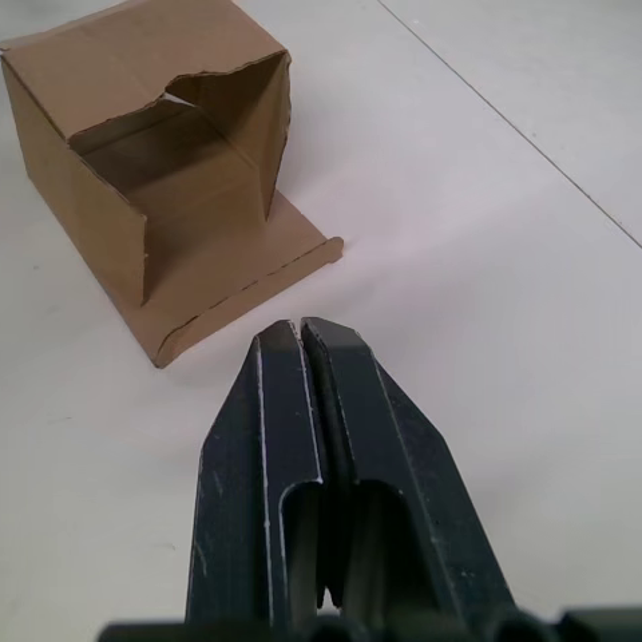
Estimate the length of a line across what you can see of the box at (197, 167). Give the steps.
Actual span ≈ 10.9 cm
Opposite edges: (54, 212), (285, 140)
Apparent span = sqrt((285 - 54)^2 + (212 - 140)^2) = 242 px
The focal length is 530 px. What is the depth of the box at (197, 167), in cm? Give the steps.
Distance from the camera = focal length * actual span / apparent span = 530 * 10.9 / 242 = 23.9 cm
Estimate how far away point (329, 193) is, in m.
0.263
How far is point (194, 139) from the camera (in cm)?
27.8
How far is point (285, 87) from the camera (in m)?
0.217
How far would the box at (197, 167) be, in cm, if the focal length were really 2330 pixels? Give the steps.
Distance from the camera = focal length * actual span / apparent span = 2330 * 10.9 / 242 = 104.9 cm
